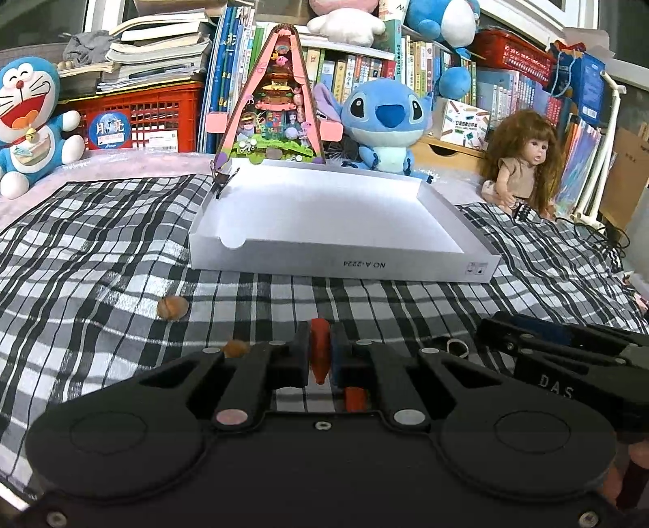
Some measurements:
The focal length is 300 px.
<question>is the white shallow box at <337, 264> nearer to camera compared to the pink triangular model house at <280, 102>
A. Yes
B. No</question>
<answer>A</answer>
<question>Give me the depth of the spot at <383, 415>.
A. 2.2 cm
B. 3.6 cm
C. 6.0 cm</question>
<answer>C</answer>
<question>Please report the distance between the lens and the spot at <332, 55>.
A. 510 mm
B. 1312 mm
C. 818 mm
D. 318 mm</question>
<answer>A</answer>
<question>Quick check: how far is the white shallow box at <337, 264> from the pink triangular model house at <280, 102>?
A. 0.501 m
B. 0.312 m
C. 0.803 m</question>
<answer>B</answer>
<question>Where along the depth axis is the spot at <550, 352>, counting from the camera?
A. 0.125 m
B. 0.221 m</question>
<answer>A</answer>
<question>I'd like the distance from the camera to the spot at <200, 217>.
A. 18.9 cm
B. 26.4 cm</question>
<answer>B</answer>
